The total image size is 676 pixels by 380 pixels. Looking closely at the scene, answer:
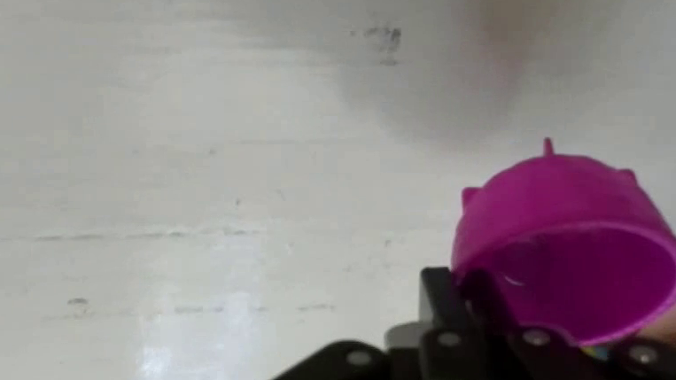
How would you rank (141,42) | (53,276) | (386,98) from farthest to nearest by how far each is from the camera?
(53,276) > (386,98) > (141,42)

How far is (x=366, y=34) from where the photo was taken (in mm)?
184

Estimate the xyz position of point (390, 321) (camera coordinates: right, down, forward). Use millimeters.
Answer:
(21, 53, 259)

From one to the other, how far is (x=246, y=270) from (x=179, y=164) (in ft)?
0.165

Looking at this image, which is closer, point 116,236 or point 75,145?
point 75,145

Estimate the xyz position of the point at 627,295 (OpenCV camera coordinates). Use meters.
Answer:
(0.079, 0.029, 0.177)

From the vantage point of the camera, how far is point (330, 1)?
0.177 m

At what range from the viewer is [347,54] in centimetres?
18.7

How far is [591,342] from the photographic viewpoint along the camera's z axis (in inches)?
7.09

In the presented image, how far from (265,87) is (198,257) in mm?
69

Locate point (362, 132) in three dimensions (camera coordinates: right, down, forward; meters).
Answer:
(0.008, -0.018, 0.203)

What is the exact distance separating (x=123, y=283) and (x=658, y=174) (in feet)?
0.633

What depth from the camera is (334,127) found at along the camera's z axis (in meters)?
0.200

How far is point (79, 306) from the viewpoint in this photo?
230 millimetres

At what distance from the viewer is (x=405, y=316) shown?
259 mm

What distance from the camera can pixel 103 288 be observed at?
0.743 feet

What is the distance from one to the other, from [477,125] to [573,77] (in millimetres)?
32

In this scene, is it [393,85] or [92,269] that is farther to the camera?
[92,269]

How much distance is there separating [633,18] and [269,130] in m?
0.112

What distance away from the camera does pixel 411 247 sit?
236 mm

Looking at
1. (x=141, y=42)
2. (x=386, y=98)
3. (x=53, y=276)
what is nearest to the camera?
(x=141, y=42)

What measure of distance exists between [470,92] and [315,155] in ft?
0.168

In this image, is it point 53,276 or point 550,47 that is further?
point 53,276
